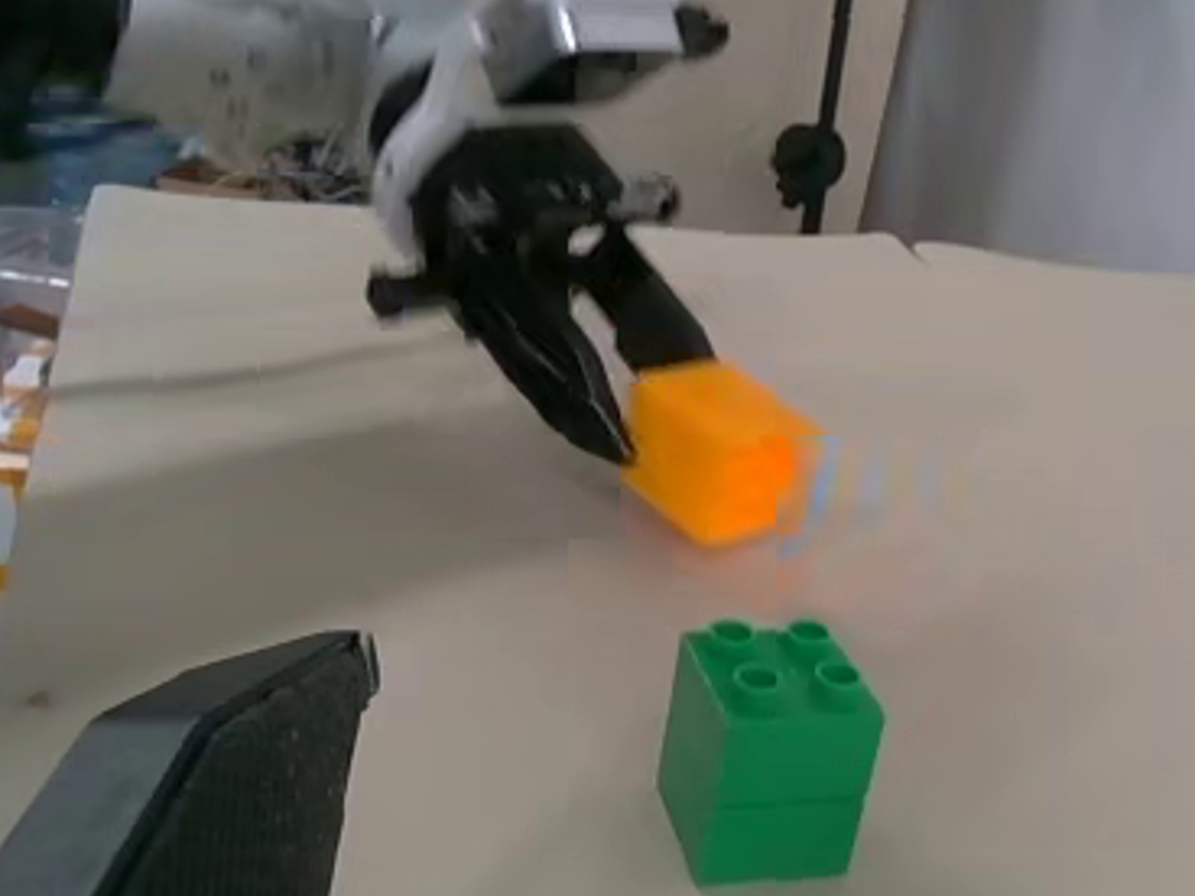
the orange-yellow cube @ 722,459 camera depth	337 millimetres
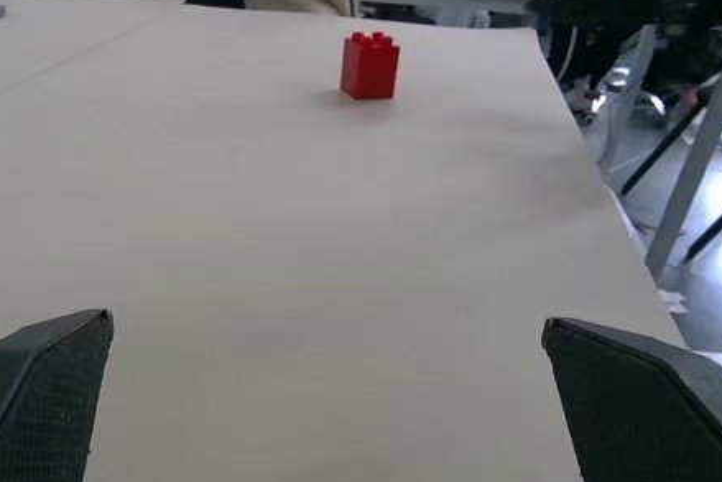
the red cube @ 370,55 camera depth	445 millimetres
